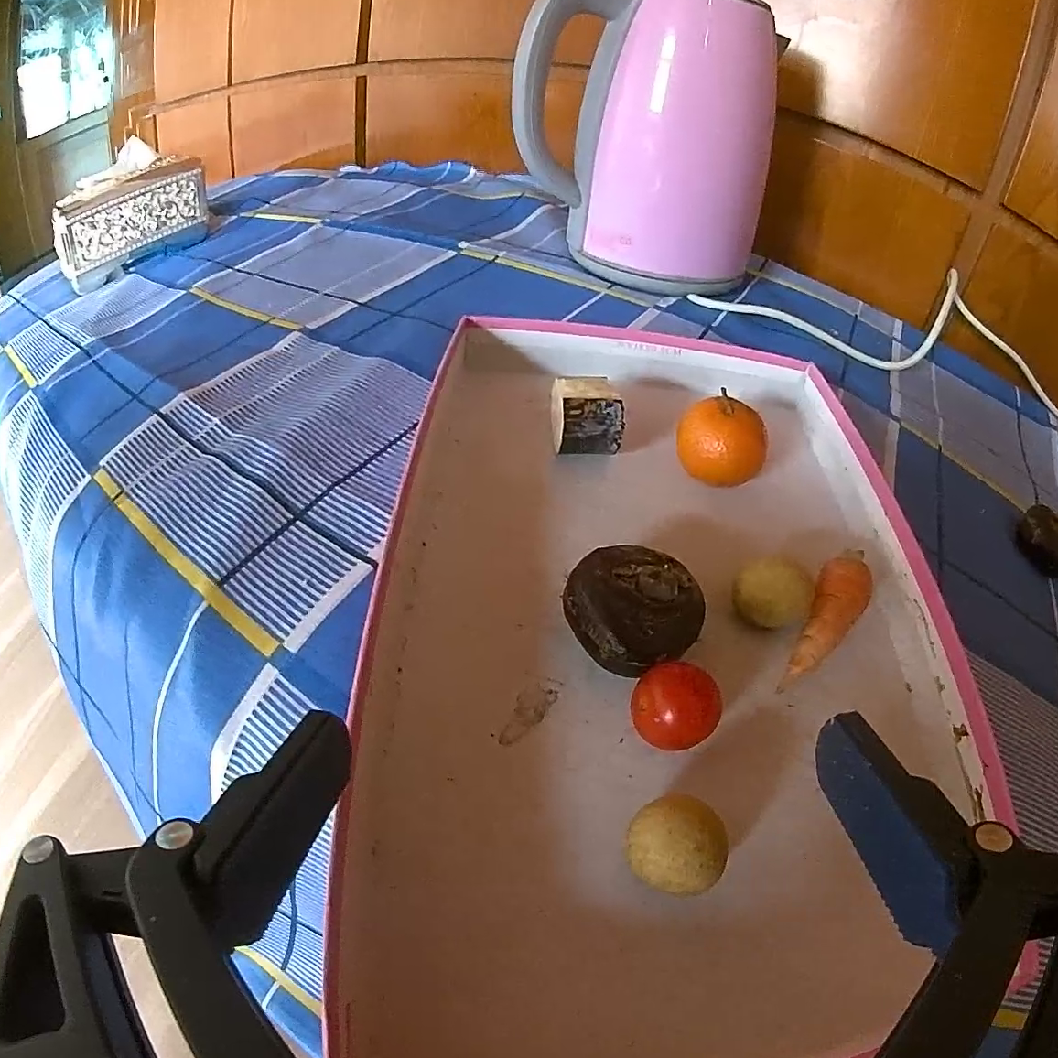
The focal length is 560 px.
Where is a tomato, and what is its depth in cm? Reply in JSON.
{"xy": [675, 697], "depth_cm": 14.5}
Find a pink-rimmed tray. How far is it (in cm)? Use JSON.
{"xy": [497, 945], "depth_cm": 11.6}
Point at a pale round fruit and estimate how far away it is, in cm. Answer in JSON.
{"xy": [675, 834], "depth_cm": 12.2}
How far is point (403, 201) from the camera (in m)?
0.489
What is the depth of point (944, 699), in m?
0.162
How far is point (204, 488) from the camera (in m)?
0.202
